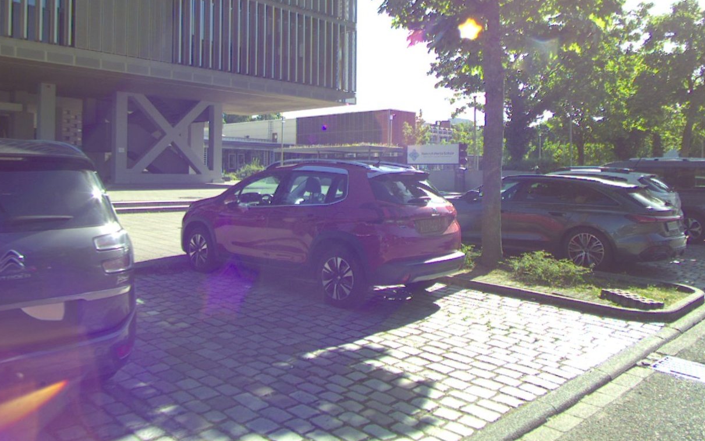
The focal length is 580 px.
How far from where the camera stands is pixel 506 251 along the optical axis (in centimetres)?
1066

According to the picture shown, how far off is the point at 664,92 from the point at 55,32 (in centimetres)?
1898

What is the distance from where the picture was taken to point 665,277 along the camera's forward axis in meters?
9.00

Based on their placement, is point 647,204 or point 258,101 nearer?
point 647,204

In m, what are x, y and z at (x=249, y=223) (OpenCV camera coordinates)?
(-1.31, 0.04, 7.22)

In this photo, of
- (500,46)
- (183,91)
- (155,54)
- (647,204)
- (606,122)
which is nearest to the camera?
(500,46)

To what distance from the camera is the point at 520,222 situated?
33.4 feet

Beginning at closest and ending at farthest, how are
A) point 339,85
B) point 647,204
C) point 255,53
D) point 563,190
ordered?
point 647,204 → point 563,190 → point 255,53 → point 339,85

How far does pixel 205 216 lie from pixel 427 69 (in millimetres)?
23536

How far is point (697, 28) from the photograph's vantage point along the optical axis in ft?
48.3

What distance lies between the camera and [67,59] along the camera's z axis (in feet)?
65.0

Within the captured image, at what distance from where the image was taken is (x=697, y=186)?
13.7 meters

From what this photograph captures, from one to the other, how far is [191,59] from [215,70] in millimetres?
1469

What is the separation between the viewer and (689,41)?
1659 cm

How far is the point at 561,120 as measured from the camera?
36.7 m

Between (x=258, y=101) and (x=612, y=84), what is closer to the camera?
(x=612, y=84)

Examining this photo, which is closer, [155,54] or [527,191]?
[527,191]

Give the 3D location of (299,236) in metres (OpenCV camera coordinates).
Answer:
(-0.62, 0.17, 6.66)

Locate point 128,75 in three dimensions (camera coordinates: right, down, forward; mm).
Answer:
(-9473, -5885, 23168)

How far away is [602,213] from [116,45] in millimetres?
18829

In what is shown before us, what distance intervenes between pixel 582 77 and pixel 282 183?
946 inches

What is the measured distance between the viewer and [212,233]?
776cm

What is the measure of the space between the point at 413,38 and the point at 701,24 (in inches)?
400
